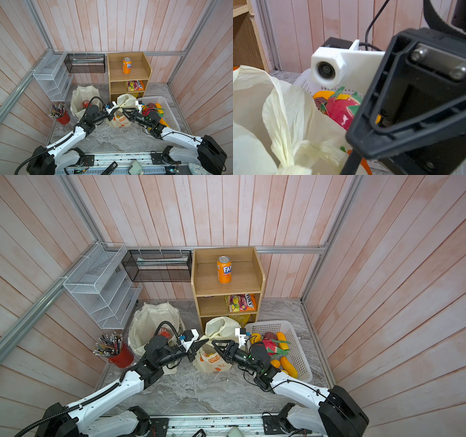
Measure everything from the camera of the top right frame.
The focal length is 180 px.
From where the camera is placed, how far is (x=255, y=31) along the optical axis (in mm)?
327

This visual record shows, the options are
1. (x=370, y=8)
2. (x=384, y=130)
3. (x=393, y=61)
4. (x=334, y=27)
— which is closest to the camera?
(x=384, y=130)

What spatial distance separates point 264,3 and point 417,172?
0.79m

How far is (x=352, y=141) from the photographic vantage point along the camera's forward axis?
8.8cm

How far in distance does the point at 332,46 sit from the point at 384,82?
0.281 feet

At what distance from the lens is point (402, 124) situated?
0.319 ft

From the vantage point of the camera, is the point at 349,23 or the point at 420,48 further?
the point at 349,23

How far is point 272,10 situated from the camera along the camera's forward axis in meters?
0.74

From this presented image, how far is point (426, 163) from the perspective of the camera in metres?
0.16

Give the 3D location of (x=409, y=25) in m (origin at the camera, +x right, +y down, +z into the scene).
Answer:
(0.181, -0.189, 0.685)

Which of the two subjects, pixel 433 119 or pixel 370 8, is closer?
pixel 433 119

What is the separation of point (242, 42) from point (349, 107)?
0.886 feet

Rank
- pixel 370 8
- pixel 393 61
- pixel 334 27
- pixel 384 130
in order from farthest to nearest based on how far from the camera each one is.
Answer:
pixel 334 27
pixel 370 8
pixel 393 61
pixel 384 130

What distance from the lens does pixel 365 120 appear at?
0.10 m

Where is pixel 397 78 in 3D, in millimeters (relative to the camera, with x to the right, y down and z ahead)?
(29, -5, 133)

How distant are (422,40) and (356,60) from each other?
0.196 ft

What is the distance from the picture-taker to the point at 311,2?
69.7cm

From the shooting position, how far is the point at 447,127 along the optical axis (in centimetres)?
9.9

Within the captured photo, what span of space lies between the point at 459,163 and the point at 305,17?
712 mm

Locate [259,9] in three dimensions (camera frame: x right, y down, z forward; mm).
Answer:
(-387, -319, 716)

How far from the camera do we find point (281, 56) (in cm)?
84.4

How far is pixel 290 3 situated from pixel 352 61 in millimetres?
660

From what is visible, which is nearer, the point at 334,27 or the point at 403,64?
the point at 403,64
